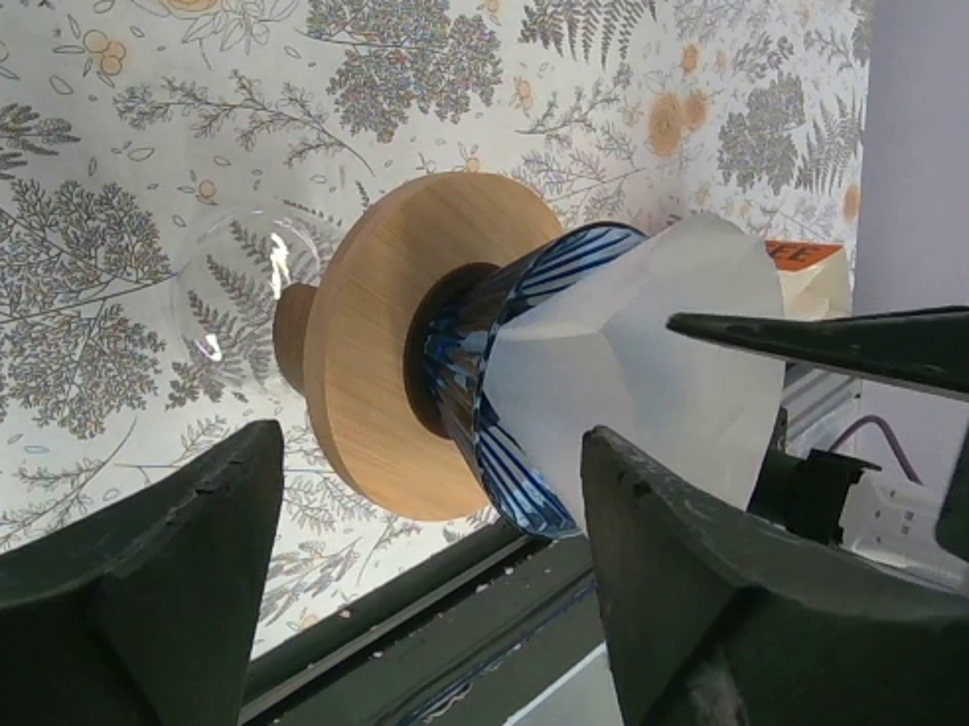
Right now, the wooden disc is 11 centimetres from the gripper tips.
